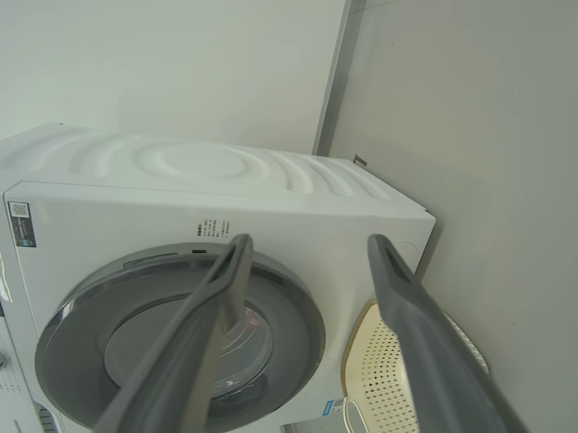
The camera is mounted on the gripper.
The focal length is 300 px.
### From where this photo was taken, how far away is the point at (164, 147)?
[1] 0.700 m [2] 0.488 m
[1]

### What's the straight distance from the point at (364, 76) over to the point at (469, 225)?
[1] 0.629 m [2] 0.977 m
[1]

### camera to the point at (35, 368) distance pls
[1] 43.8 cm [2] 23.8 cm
[1]

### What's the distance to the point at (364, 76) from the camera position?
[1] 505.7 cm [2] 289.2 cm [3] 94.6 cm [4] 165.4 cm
[3]

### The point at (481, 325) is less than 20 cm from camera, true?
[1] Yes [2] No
[2]

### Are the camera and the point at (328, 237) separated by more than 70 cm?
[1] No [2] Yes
[1]

